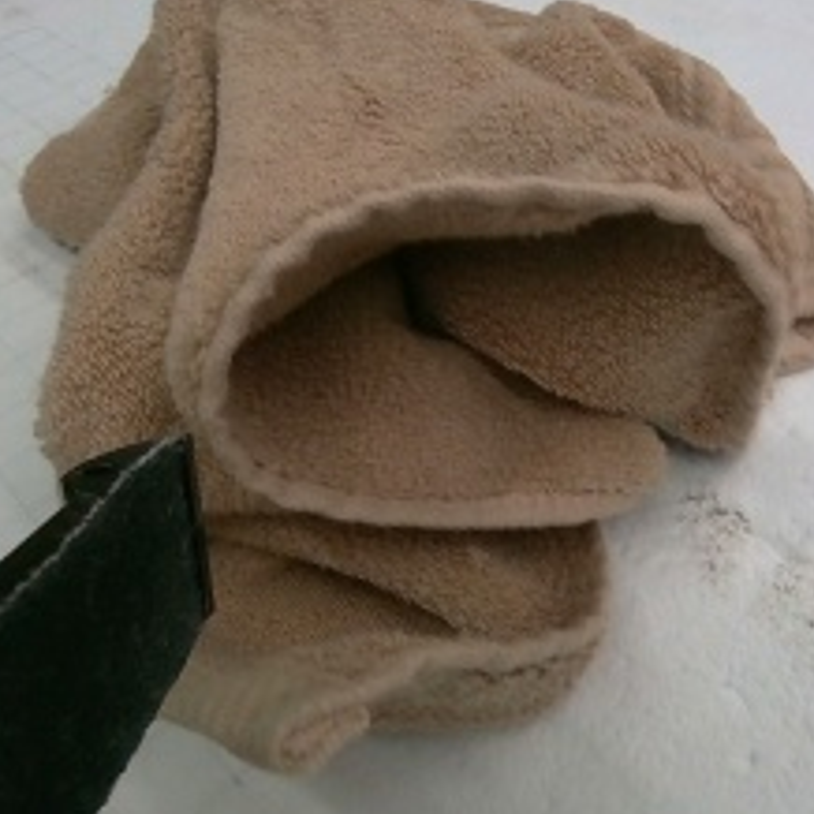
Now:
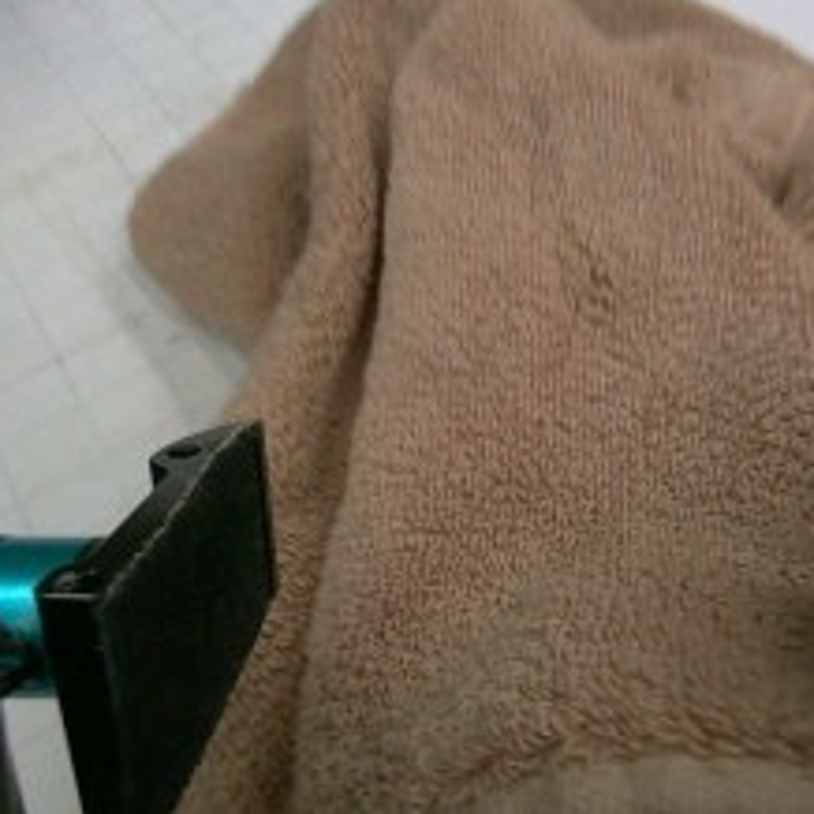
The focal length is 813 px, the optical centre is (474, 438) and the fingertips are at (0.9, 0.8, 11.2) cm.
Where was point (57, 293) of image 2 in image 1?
out of view
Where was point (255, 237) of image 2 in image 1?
[126, 166]
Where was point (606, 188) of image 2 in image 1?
[372, 52]
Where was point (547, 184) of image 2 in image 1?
[329, 58]
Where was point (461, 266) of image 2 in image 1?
[271, 107]
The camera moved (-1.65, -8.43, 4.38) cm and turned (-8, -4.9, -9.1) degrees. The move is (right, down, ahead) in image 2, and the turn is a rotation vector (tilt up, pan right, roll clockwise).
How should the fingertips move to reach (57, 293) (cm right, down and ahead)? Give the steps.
In image 1: out of view, so can't triangulate
Estimated depth: about 23.9 cm
Right of the camera = (x - centre x) * depth / focal length = (57 - 474) * 23.9 / 813 = -12.3 cm
Down from the camera = (y - centre y) * depth / focal length = (293 - 438) * 23.9 / 813 = -4.3 cm
From the fingertips = (right, down, depth) - fingertips = (-12.3, -4.3, 23.9) - (0.9, 0.8, 11.2) = (-13.2, -5.1, 12.7) cm
Would the fingertips close on that exact spot? no
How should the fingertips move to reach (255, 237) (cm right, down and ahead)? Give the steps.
In image 1: (126, 166)
Lens distortion: small
Without the rotation = (126, 166) rotated by (8, 4.9, 9.1) degrees = (244, -5)
Disparity in y = -5 - 237 = -242 px
Pixels from centre = -5 - 438 = -443 px
Depth = (focal length * move down - pixels from centre * move ahead) / disparity = (813 * (-8.43) - (-443) * 4.38) / (-242) = (-6853.59 - (-1940.34)) / (-242) = -4913.25 / (-242) = 20.3 cm
Right of the camera = (x - centre x) * depth / focal length = (255 - 474) * 20.3 / 813 = -5.5 cm
Down from the camera = (y - centre y) * depth / focal length = (237 - 438) * 20.3 / 813 = -5.0 cm
From the fingertips = (right, down, depth) - fingertips = (-5.5, -5.0, 20.3) - (0.9, 0.8, 11.2) = (-6.4, -5.8, 9.1) cm
Would the fingertips close on that exact spot? no
